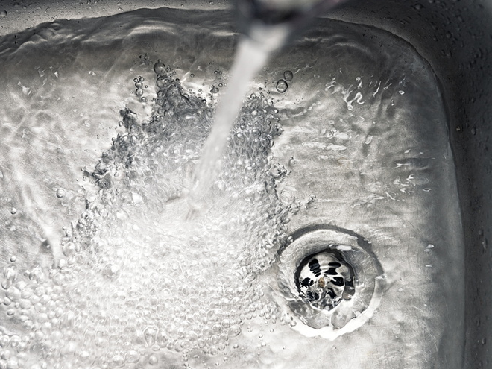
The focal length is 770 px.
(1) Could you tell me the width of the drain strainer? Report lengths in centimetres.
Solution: 8.0
